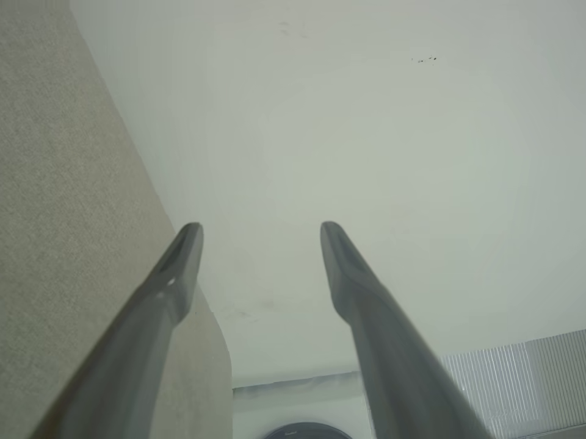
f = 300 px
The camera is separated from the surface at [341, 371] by 125.5 centimeters.
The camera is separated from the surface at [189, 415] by 39.4 centimeters.
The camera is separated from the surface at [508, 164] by 73.7 centimeters.
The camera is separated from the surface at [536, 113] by 66.1 centimeters.
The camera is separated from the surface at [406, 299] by 99.9 centimeters.
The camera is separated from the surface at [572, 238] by 95.3 centimeters.
